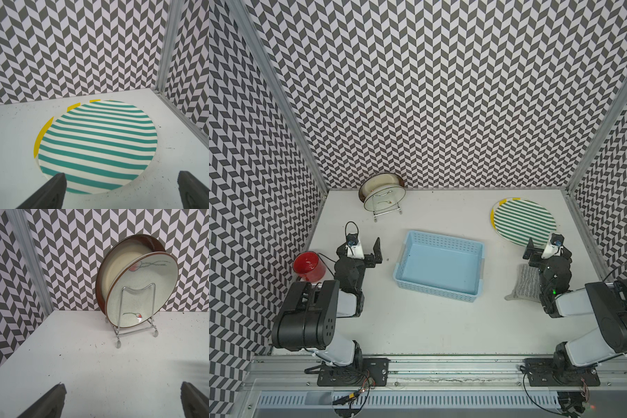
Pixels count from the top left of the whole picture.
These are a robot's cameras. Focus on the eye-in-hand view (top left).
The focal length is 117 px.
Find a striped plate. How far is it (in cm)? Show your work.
Pixel: (98, 141)
Opposite edges: (38, 164), (155, 128)
Size in pixels = sqrt((155 - 38)^2 + (164 - 128)^2) = 122 px
Real size ≈ 26.4 cm
Depth = focal length * real size / size in pixels = 117 * 26.4 / 122 = 25.3 cm
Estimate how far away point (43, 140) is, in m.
0.27
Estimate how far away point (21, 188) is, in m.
0.19
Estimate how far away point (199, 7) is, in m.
0.31
